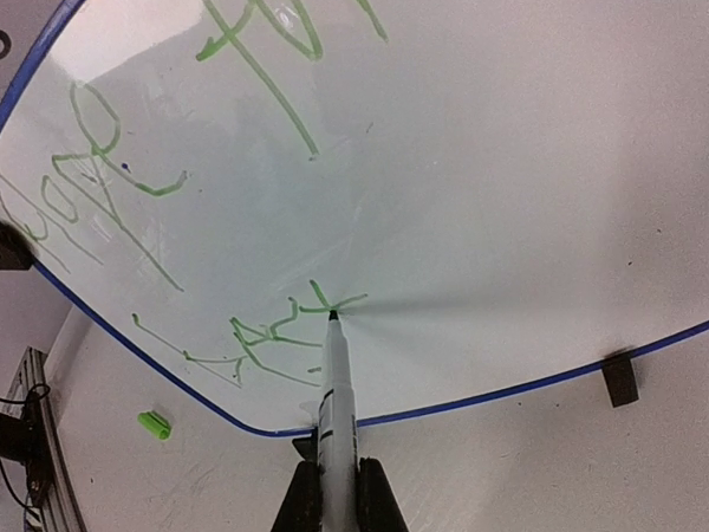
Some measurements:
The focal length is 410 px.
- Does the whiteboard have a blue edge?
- Yes, the board's edge is blue.
- What depth would a depth sensor at the camera report for the spot at (x=234, y=57)? [mm] No need to be exact.
- About 84 millimeters.
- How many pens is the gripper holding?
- One.
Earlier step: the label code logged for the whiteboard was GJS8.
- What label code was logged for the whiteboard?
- The label code logged for the whiteboard was GJS8.
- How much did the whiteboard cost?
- Can't tell from the photo.
- Tell me the distance between the camera and the green strokes located at (x=279, y=332). [mm] No need to be exact.
- About 153 millimeters from the camera.
- Measure the straight-line distance from the marker located at (x=336, y=399) to the spot at (x=444, y=122). [mm] No need to be exact.
- Somewhere around 77 millimeters.
- What's the distance to the marker located at (x=336, y=399) from the camera position? [mm] No need to be exact.
- Roughly 106 millimeters from the viewpoint.
